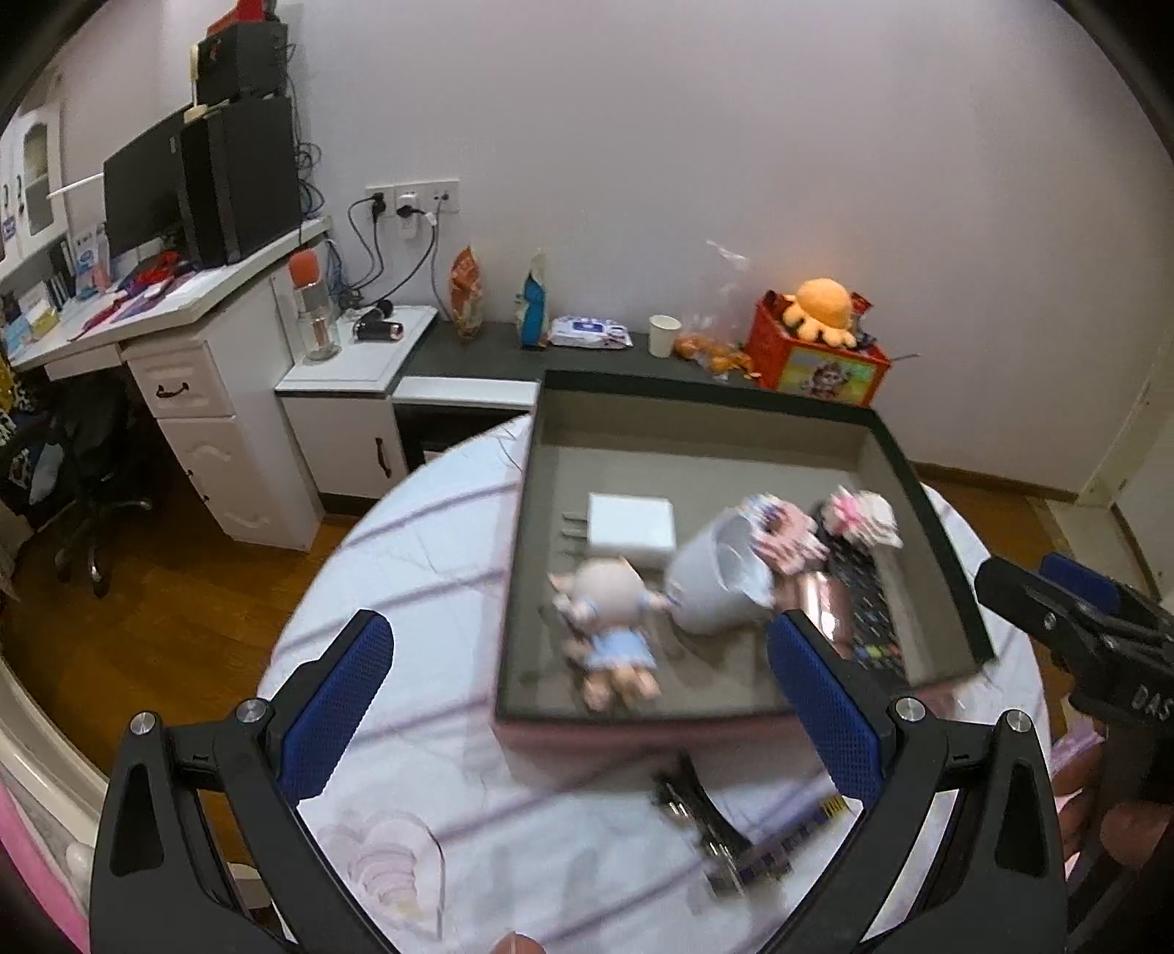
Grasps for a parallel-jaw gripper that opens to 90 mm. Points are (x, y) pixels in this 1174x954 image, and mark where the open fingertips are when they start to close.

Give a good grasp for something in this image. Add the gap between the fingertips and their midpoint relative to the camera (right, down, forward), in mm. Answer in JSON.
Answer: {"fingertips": [[473, 743], [546, 689]], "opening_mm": 42, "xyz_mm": [-29, 102, 179]}

